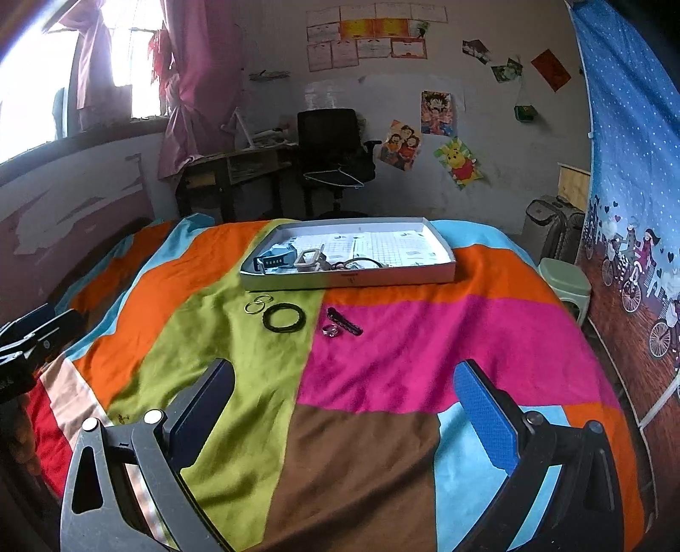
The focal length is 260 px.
estimated depth of the black hair clip near (345, 322): 0.338 metres
farther from camera (the shallow white tray near (446, 266) vs the pale square-faced watch near (309, 259)): The pale square-faced watch
the striped bedspread near (374, 353) z distance from camera: 0.295 metres
